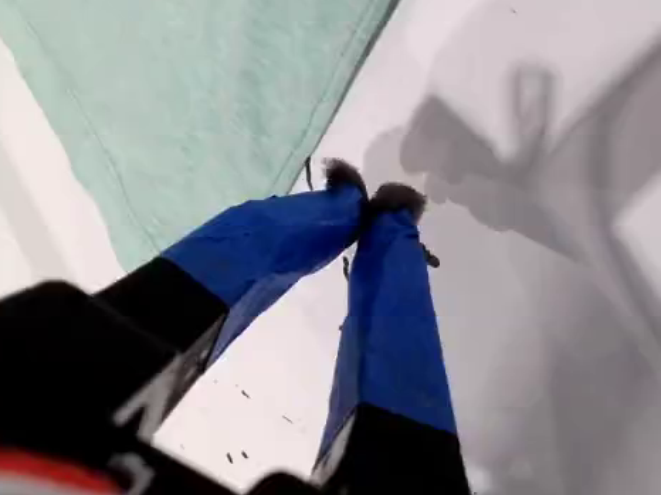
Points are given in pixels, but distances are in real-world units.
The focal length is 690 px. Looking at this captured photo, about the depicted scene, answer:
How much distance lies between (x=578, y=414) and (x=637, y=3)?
0.356 feet

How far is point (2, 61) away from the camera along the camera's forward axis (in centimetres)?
40.4

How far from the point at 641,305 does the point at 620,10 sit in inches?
2.88

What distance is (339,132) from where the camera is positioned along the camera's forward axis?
236 mm

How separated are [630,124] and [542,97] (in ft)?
0.081

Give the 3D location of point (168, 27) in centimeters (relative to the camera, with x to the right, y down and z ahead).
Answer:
(-6.4, -8.7, 28.2)

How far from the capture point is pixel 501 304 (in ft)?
0.669

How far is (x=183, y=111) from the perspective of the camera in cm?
28.6

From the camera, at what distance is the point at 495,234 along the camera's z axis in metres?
0.201

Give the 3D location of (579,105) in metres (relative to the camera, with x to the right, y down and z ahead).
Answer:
(0.064, -0.037, 0.179)

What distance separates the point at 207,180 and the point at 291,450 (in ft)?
0.377

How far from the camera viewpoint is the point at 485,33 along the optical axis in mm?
194

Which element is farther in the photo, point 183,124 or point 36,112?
point 36,112

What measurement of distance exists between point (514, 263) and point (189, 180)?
150 millimetres

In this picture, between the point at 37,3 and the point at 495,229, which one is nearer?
the point at 495,229

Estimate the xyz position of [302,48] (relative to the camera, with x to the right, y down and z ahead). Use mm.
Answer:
(-9, -65, 231)

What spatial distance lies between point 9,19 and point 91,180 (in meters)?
0.107

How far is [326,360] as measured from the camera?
0.259m

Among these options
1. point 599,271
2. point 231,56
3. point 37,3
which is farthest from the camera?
point 37,3

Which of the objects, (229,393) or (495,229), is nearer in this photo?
(495,229)

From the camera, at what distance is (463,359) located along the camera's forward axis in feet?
0.711

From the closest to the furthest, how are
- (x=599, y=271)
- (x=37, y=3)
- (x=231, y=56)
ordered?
(x=599, y=271) → (x=231, y=56) → (x=37, y=3)

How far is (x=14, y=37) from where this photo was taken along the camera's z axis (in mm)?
386
